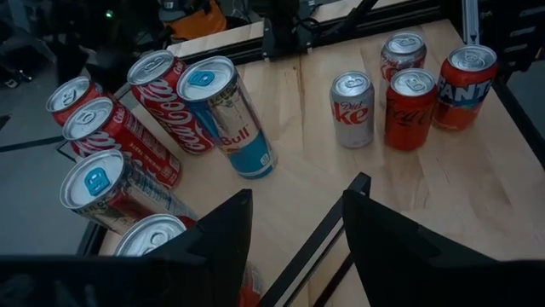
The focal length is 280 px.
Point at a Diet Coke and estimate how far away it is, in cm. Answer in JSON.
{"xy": [352, 107], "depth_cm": 39.3}
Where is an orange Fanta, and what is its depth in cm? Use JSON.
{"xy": [464, 85], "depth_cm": 36.7}
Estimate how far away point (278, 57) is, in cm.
68.5
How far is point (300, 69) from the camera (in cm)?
63.7
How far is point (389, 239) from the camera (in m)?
0.071
